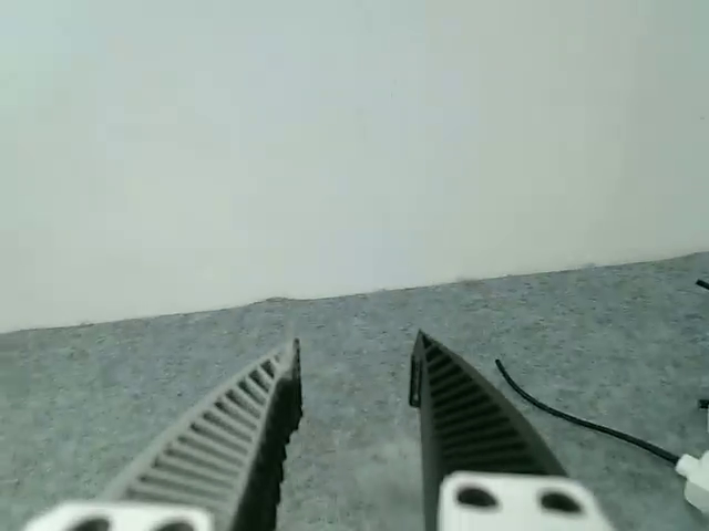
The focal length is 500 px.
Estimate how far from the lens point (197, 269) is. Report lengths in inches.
About 19.0 in

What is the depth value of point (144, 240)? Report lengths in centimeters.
About 46.9 cm

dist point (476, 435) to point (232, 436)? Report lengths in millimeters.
About 45 mm

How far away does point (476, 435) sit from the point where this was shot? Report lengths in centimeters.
About 9.1 cm

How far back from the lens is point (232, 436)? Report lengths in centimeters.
About 9.1 cm

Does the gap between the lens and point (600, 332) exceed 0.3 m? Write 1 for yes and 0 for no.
1

